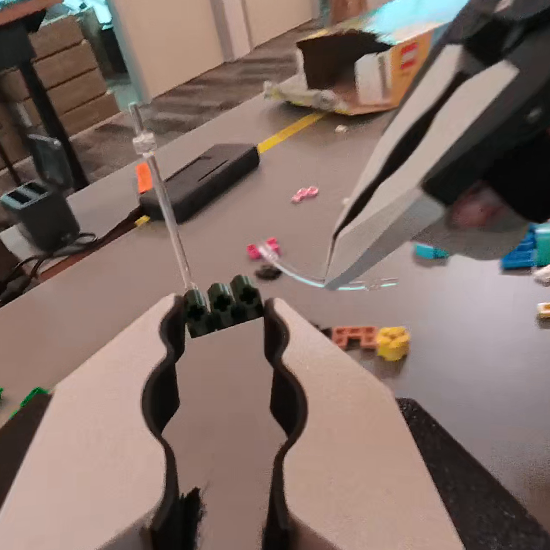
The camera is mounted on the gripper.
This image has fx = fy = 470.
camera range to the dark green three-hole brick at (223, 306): 139 mm
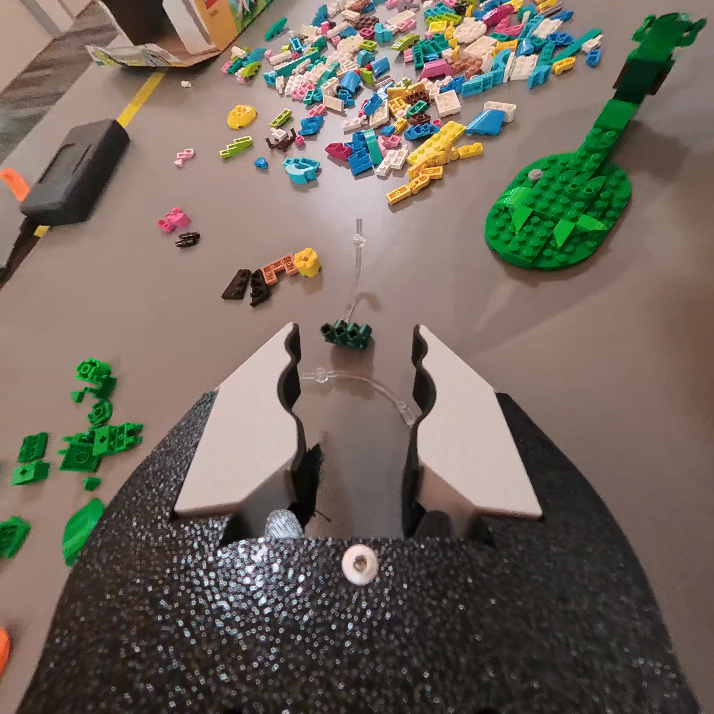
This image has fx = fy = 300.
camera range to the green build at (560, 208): 171 mm
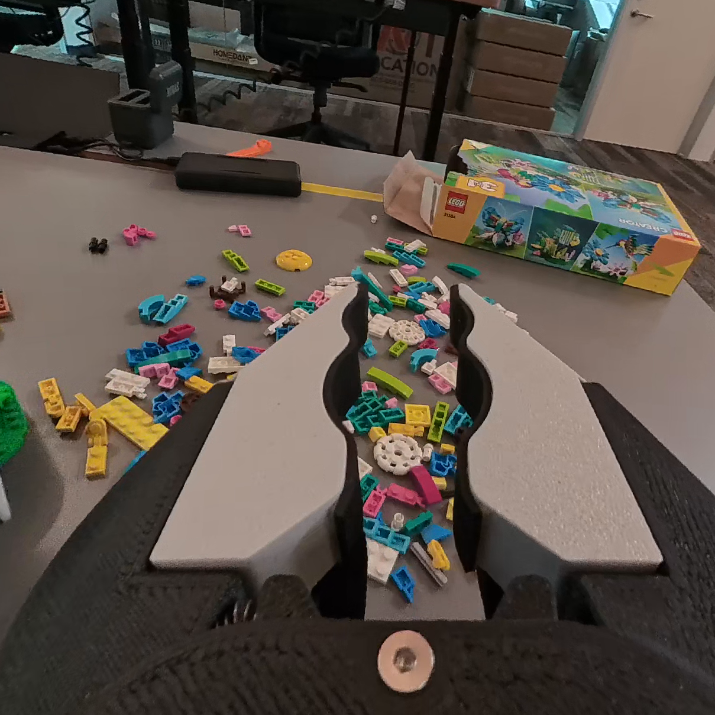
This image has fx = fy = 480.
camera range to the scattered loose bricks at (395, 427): 294 mm
